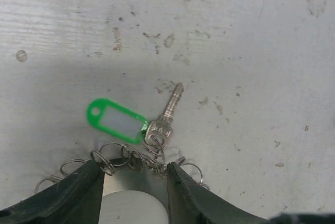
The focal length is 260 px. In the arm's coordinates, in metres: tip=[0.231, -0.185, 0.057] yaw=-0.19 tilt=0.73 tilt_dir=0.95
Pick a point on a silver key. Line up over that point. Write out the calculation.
Silver key: pixel (166, 118)
Going straight down, the gripper lands at: (112, 144)
Gap right in the image ≈ 0.042 m
Gap up in the image ≈ 0.018 m
Image right, in the arm's axes = (cos(yaw), sin(yaw)) = (cos(-0.19), sin(-0.19)) = (0.982, -0.189)
Image up, in the arm's axes = (-sin(yaw), cos(yaw)) = (0.189, 0.982)
Move = gap right × image right + gap up × image up = 0.042 × (0.982, -0.189) + 0.018 × (0.189, 0.982) = (0.045, 0.010) m
New position = tip + move = (0.231, -0.185) + (0.045, 0.010) = (0.276, -0.175) m
Distance to move = √(0.045² + 0.010²) = 0.046 m
Lined up already (within 0.02 m)? 0.046 ≥ 0.02, so no
